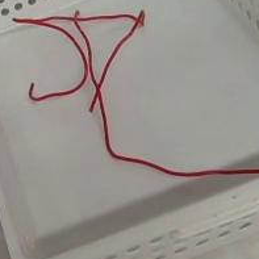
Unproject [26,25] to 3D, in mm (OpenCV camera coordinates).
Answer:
(-107, -108, 536)

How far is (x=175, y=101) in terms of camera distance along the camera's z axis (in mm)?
447

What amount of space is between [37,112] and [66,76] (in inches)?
1.86

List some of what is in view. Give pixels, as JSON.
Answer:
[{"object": "red cable", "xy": [99, 90]}]

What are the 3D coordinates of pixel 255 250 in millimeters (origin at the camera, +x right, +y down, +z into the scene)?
(82, 81, 361)

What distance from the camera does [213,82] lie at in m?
0.455

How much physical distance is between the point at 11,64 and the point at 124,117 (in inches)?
5.38

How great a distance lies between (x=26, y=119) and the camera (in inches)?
17.89

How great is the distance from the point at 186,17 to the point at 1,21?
0.183 metres

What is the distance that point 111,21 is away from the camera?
522 mm

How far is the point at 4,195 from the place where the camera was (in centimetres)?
31.8

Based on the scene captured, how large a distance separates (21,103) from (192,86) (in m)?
0.150

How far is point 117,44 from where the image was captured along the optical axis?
50.0 cm

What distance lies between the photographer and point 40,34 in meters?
0.524

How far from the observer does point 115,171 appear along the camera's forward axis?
409 mm
